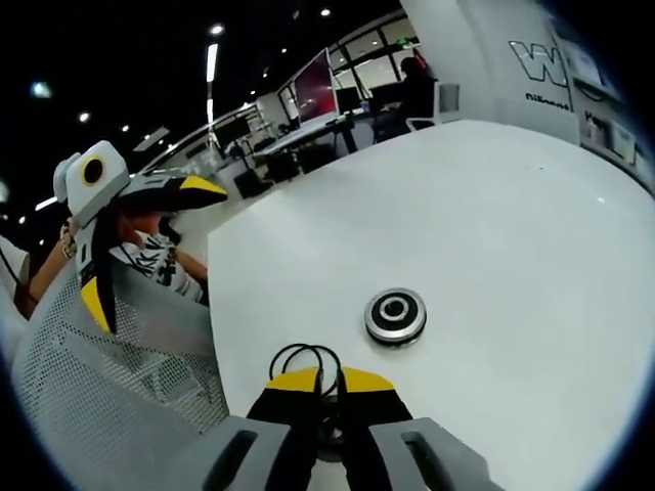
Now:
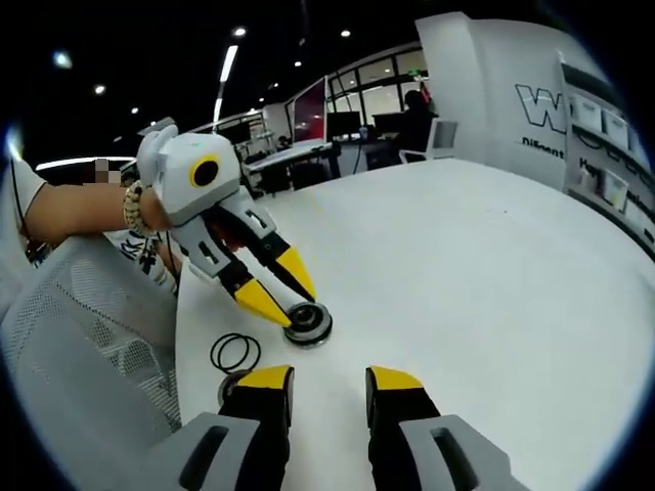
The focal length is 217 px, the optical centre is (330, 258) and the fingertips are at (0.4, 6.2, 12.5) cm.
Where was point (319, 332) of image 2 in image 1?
[413, 328]
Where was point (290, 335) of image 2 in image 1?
[377, 335]
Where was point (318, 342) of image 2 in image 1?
[411, 341]
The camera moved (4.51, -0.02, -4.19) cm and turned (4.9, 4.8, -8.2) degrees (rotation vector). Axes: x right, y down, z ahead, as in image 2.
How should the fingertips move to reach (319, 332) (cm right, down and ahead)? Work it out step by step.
Same point in image 1: (413, 328)
Lens distortion: too large to triangulate
Depth ≈ 16.8 cm
Right of the camera ≈ -0.9 cm
Down from the camera ≈ 6.0 cm
From the fingertips = (right, down, depth) - fingertips = (-0.9, 6.0, 16.8) - (0.4, 6.2, 12.5) = (-1.3, -0.2, 4.3) cm
Between the fingers? no
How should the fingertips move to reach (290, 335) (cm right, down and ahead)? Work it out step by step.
Same point in image 1: (377, 335)
Lens distortion: too large to triangulate
Depth ≈ 17.3 cm
Right of the camera ≈ -3.4 cm
Down from the camera ≈ 6.4 cm
From the fingertips = (right, down, depth) - fingertips = (-3.4, 6.4, 17.3) - (0.4, 6.2, 12.5) = (-3.8, 0.2, 4.8) cm
Between the fingers? no
